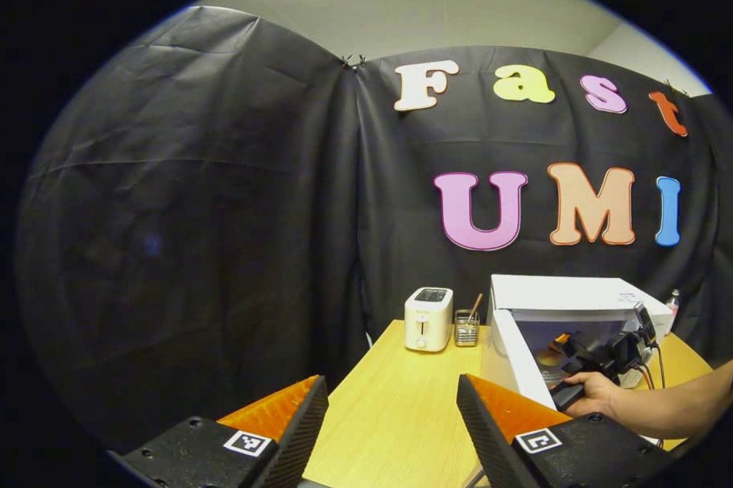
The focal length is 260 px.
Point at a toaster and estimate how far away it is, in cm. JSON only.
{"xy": [428, 319], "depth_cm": 64.6}
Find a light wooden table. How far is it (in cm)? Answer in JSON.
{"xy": [393, 422], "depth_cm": 40.7}
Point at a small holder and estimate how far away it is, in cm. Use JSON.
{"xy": [467, 330], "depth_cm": 70.9}
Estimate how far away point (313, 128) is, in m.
0.710
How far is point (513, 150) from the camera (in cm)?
72.3
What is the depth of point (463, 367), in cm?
58.8
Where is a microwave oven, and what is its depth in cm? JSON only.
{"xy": [569, 310], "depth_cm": 37.7}
